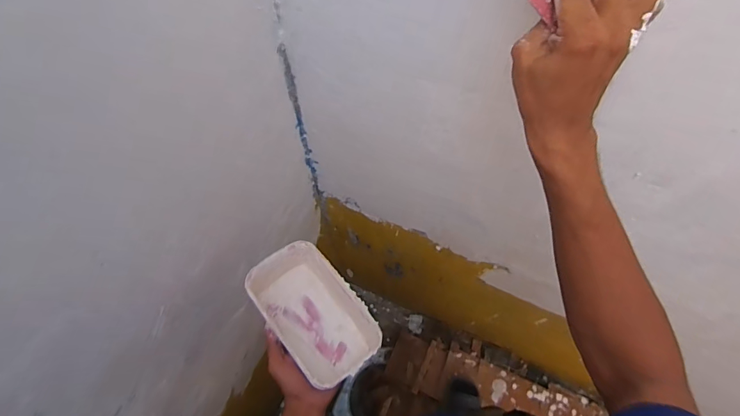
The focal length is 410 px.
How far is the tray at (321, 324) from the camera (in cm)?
57.6
